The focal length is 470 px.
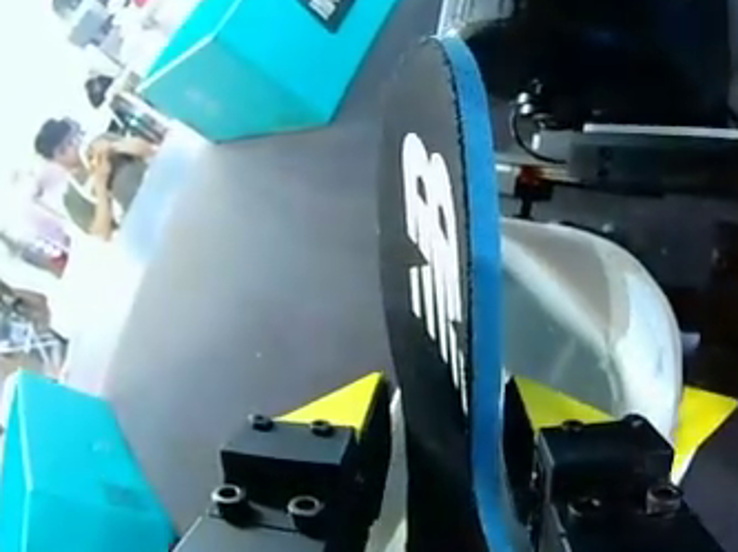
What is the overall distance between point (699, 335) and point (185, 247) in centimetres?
54.2

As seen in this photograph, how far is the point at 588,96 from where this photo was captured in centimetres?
11.2

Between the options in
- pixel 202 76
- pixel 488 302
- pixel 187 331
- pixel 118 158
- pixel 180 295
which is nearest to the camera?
pixel 488 302

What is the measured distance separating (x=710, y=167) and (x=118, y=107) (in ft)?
16.308

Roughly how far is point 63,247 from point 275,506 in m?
5.949

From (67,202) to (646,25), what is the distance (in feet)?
8.079

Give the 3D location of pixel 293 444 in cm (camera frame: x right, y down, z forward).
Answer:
(-1.5, 3.3, 8.6)

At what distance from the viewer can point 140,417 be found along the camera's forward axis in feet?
1.594

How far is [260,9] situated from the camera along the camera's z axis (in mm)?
349

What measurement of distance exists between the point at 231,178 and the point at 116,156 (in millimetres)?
1839

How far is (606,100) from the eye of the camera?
4.48 inches

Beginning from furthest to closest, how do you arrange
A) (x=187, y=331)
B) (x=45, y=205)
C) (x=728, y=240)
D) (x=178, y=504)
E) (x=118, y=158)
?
(x=45, y=205), (x=118, y=158), (x=187, y=331), (x=178, y=504), (x=728, y=240)

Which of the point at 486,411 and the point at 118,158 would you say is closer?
the point at 486,411

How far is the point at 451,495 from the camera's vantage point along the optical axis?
96 millimetres

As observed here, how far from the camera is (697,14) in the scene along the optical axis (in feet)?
0.300

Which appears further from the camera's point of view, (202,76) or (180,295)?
(180,295)

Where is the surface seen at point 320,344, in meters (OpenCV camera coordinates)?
(-0.034, 0.047, 0.317)

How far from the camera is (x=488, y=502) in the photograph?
0.089 m

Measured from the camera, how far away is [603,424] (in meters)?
0.082

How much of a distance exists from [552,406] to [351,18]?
16.69 inches

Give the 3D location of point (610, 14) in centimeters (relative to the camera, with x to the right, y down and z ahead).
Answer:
(5.1, -5.5, 7.9)

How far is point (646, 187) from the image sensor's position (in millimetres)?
123
